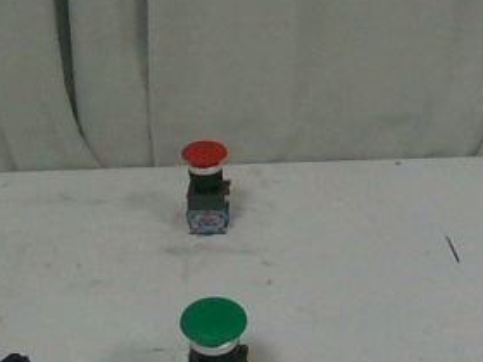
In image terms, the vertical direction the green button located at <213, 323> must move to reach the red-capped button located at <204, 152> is up.
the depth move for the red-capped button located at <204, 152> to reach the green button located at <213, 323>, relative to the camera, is closer
